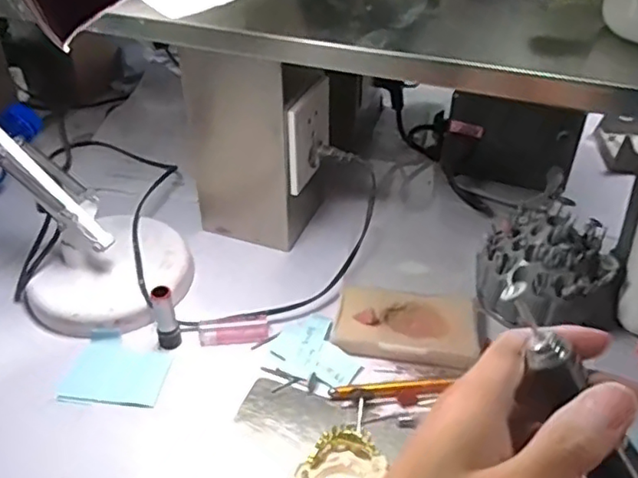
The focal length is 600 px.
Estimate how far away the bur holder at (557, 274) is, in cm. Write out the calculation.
Endpoints: (475, 267), (621, 267)
Real size ≈ 12.6 cm
Size in pixels = 621 - 475 = 146 px
Distance = focal length * real size / size in pixels = 600 * 12.6 / 146 = 51.8 cm
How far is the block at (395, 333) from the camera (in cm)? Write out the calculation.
Endpoints: (333, 323), (480, 343)
Real size ≈ 12.4 cm
Size in pixels = sqrt((480 - 333)^2 + (343 - 323)^2) = 148 px
Distance = focal length * real size / size in pixels = 600 * 12.4 / 148 = 50.3 cm
